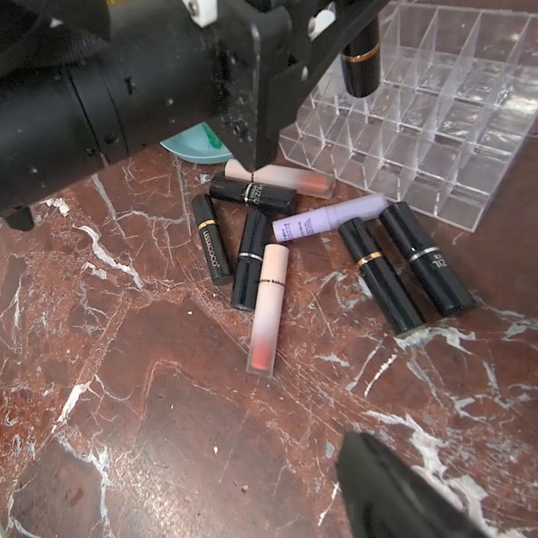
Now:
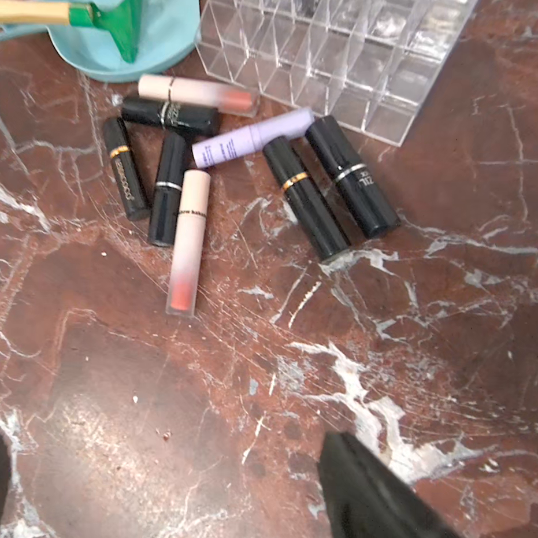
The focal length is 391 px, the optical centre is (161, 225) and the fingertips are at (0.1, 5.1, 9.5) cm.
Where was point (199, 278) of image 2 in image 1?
[277, 342]
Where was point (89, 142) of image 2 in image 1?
[180, 214]
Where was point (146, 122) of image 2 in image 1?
[231, 200]
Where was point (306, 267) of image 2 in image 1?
[382, 340]
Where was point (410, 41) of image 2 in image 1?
[479, 138]
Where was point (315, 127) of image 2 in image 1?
[388, 211]
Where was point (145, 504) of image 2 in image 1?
out of view
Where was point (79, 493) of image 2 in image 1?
[161, 534]
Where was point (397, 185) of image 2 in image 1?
[472, 268]
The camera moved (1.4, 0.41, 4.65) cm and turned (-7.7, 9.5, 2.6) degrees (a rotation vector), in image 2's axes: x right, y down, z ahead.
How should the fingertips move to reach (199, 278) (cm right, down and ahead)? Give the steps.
Match in image 1: (277, 342)
Lens distortion: small, but non-square pixels can throw off triangulation
Depth by eye ~ 26.6 cm
Right of the camera ~ 2.6 cm
Down from the camera ~ 3.4 cm
Offset = (right, down, depth) - fingertips = (2.6, 3.4, 26.6) - (0.1, 5.1, 9.5) = (2.5, -1.7, 17.1) cm
Between the fingers? no
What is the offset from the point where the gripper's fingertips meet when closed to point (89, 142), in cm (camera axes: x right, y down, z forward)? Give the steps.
Match in image 1: (180, 214)
Lens distortion: small
With the camera's turn undone = (180, 214) rotated by (7.7, -9.5, -2.6) degrees = (113, 161)
Parallax in x = 113 - 89 = 24 px
Pixels from centre = 113 - 161 = -48 px
Depth = (focal length * move right - pixels from centre * move ahead) / parallax = (391 * 1.4 - (-48) * 4.65) / 24 = (547.4 - (-223.2)) / 24 = 770.6 / 24 = 32.1 cm
Right of the camera ~ -5.9 cm
Down from the camera ~ -6.3 cm
Offset = (right, down, depth) - fingertips = (-5.9, -6.3, 32.1) - (0.1, 5.1, 9.5) = (-6.0, -11.4, 22.6) cm
Between the fingers? no
